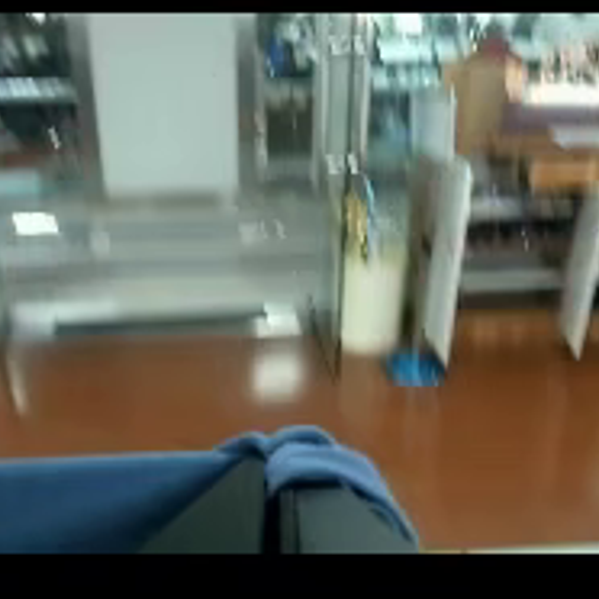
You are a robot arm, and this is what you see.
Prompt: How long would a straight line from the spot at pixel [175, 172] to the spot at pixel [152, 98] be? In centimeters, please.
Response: 28.6 centimeters

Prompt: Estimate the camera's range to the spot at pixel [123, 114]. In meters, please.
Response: 2.744 meters

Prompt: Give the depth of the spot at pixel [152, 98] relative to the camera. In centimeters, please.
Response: 272.4 centimeters

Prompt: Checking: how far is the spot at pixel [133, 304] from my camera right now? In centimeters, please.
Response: 314.2 centimeters

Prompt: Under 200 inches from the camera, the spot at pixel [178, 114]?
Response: yes

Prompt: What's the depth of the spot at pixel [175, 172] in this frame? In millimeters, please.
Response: 2849 millimeters

